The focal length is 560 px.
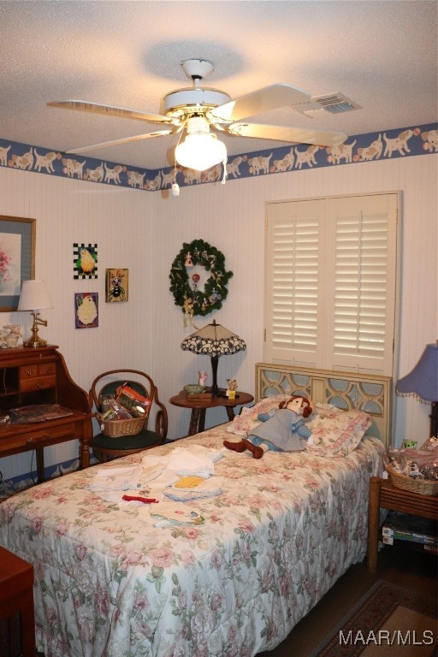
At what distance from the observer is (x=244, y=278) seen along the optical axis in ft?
14.8

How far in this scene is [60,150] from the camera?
4.27 m

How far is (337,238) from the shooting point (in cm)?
392

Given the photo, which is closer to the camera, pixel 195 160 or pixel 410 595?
pixel 195 160

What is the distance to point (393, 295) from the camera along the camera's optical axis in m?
3.68

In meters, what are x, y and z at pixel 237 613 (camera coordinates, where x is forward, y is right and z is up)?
(2.26, 0.07, -1.16)

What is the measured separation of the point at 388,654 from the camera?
2.45 meters

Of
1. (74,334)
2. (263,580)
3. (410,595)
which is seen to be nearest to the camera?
(263,580)

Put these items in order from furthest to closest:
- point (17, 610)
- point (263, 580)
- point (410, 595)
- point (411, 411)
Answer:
1. point (411, 411)
2. point (410, 595)
3. point (263, 580)
4. point (17, 610)

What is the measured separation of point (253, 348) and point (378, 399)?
3.70 ft

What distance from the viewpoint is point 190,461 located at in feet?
9.80

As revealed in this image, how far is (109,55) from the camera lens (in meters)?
2.38

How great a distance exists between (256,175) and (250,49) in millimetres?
2046

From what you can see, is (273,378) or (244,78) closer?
(244,78)

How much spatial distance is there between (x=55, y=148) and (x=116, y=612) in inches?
130

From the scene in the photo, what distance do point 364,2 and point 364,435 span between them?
249 centimetres

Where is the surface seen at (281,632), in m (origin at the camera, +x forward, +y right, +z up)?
(2.48, 0.28, -1.36)

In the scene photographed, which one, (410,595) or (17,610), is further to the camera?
(410,595)

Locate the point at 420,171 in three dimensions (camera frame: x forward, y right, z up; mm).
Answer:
(3566, 1292, 1007)

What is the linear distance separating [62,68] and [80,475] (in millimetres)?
1985

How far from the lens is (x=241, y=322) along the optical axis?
4531 millimetres

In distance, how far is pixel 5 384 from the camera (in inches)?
150

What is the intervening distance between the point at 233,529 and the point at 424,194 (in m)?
2.44
